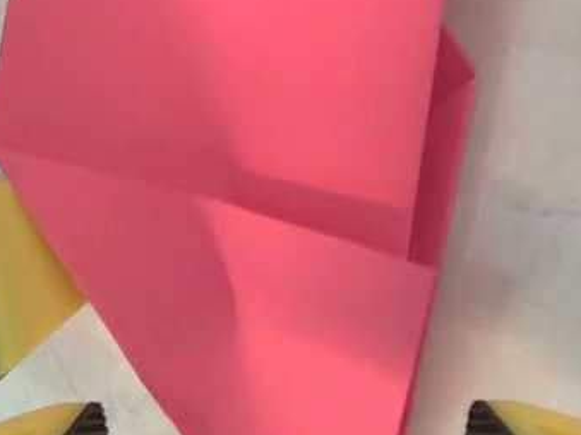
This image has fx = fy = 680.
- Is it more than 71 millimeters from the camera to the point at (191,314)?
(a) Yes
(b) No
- (a)
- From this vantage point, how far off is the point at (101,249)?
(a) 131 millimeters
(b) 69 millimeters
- (a)
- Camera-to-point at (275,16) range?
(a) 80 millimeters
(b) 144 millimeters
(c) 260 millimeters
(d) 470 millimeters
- (b)
